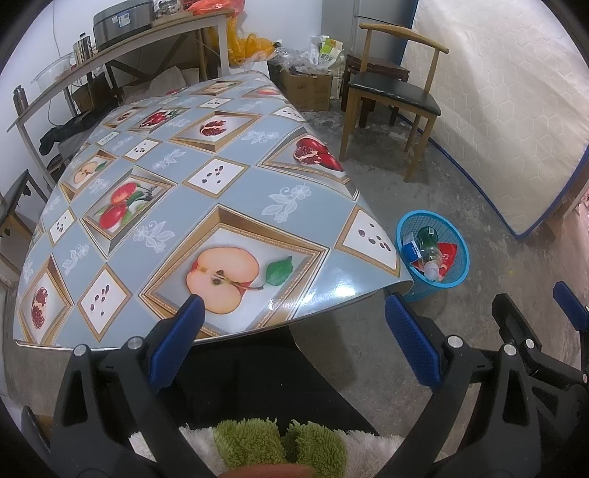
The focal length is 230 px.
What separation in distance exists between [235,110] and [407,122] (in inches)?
60.32

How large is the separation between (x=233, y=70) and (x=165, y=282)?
167.5cm

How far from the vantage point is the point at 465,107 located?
0.92 m

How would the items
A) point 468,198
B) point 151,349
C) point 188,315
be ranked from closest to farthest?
point 151,349, point 188,315, point 468,198

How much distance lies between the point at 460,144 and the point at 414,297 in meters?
1.12

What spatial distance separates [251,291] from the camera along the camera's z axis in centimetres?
18.5

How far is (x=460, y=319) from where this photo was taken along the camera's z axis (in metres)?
0.61

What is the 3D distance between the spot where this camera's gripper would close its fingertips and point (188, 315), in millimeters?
63

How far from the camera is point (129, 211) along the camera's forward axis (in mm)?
237

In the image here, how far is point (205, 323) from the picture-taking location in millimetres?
166

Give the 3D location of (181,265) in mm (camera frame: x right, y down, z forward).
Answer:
(-110, 30, 197)

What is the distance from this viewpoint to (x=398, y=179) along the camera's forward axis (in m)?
1.02

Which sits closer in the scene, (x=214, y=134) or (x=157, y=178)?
(x=157, y=178)

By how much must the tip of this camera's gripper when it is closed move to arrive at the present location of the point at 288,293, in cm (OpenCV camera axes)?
(-0.6, 1.5, 5.4)

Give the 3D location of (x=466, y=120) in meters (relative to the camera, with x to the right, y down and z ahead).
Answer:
(1.042, -0.698, 0.955)

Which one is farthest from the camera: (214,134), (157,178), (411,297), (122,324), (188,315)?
(411,297)

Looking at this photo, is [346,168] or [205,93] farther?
[346,168]

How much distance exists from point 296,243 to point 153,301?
0.486 feet

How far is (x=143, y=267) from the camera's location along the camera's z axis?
0.630 ft

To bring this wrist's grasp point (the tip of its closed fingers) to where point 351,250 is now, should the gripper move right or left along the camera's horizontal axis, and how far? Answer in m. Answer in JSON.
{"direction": "right", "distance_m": 0.051}

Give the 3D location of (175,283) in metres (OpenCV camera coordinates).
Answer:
(-0.112, 0.045, 0.186)

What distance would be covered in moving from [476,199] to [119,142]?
1.56m

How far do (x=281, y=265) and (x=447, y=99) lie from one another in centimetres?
157.5

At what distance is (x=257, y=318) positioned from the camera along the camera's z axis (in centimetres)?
17.1

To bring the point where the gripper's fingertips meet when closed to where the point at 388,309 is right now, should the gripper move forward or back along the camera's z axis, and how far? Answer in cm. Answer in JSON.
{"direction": "back", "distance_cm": 2.6}

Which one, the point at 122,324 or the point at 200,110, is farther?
the point at 200,110

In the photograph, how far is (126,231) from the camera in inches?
8.61
